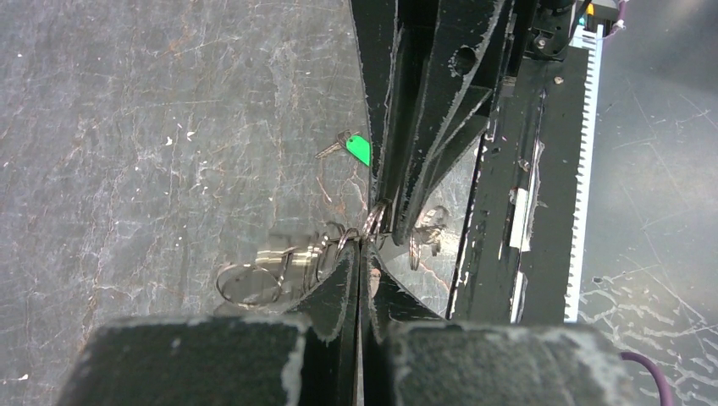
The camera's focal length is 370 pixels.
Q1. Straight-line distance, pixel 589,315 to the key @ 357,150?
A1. About 30.1 cm.

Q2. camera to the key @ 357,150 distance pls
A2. About 42.1 cm.

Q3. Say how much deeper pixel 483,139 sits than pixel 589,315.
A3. About 6.0 cm.

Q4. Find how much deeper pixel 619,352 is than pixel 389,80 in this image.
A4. About 22.4 cm.

